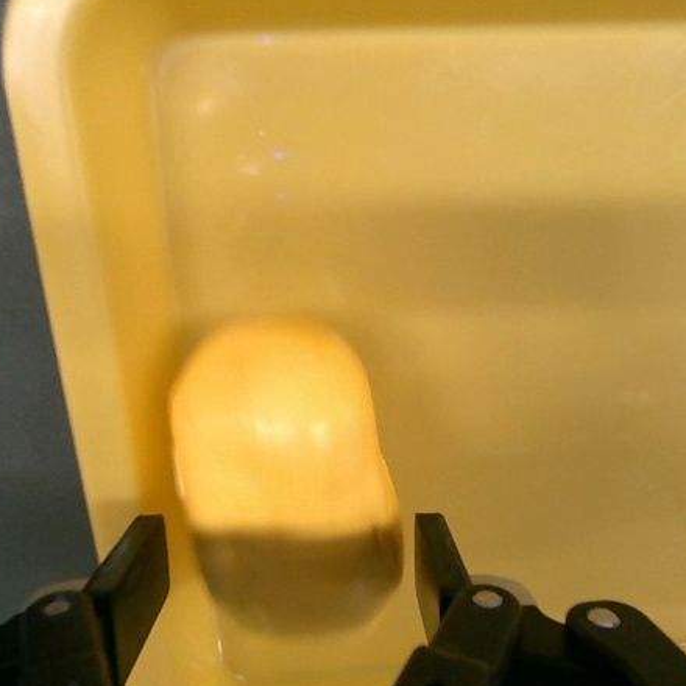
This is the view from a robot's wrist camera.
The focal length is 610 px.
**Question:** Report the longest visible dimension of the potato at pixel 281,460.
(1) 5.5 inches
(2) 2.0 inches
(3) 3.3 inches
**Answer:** (3) 3.3 inches

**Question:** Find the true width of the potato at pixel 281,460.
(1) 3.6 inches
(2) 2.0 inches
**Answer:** (2) 2.0 inches

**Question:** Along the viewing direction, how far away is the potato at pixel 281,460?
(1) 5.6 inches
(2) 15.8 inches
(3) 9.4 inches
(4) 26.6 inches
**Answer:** (1) 5.6 inches

